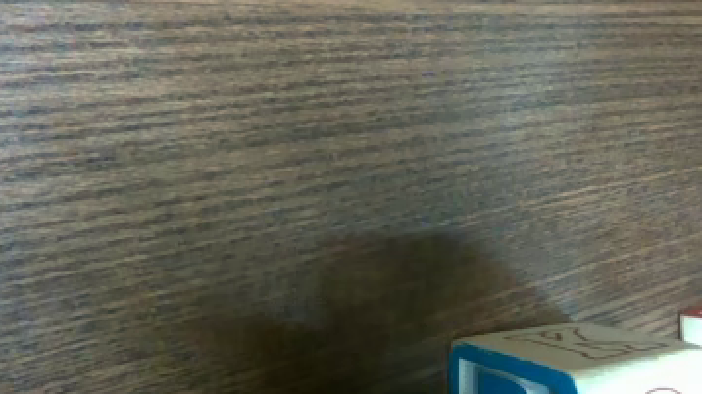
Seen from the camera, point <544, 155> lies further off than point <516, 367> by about 2.8 centimeters.
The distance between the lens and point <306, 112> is 9.7 centimeters.
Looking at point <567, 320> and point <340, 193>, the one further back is point <567, 320>.
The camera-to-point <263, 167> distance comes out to 9.4 centimeters.
